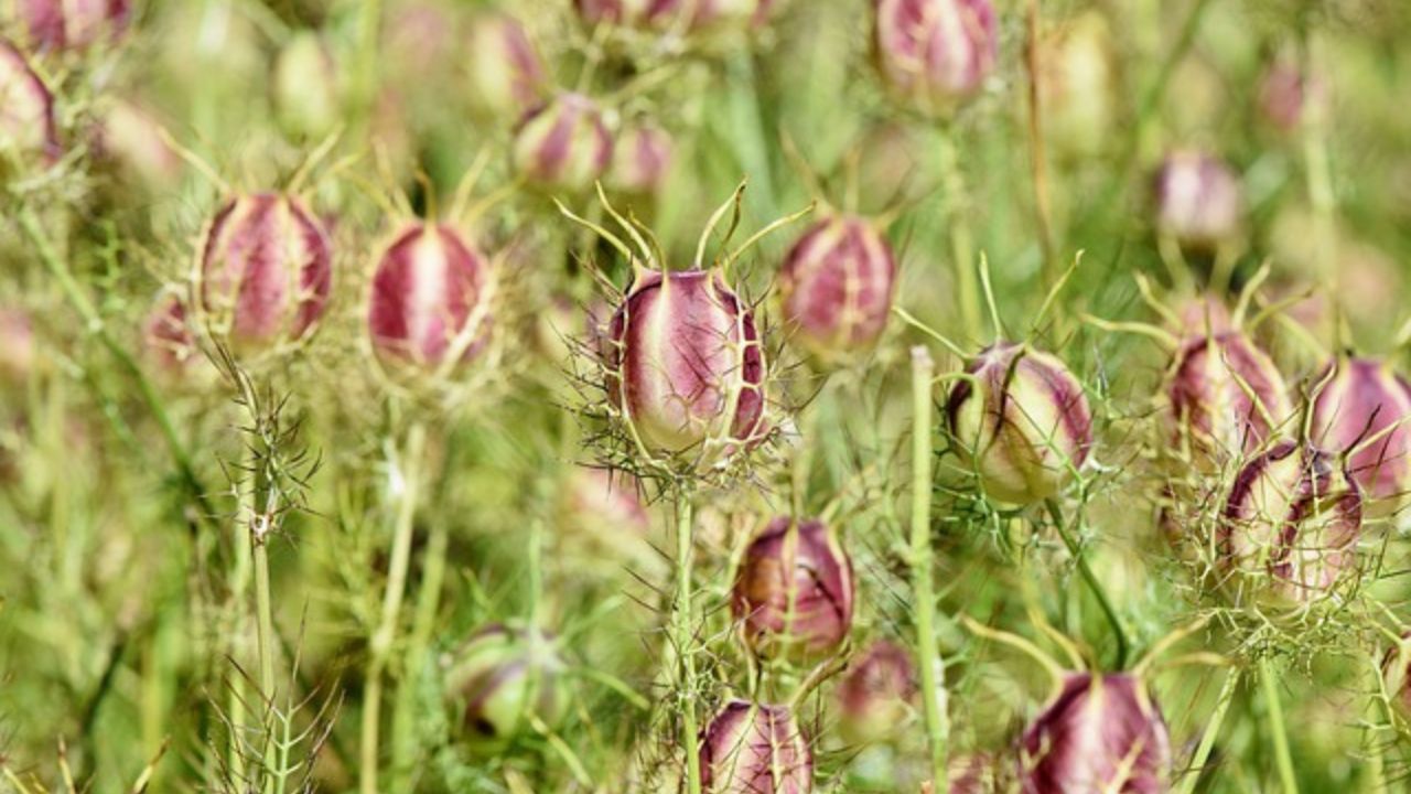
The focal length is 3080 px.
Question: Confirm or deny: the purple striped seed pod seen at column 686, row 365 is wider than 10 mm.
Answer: Yes.

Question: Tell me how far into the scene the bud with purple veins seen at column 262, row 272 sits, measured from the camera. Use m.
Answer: 0.510 m.

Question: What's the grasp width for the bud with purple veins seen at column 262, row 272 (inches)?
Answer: 0.9 in.

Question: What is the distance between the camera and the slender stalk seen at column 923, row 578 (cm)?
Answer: 43.2 cm.

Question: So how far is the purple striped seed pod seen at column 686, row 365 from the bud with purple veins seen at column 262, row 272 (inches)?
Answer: 4.2 in.

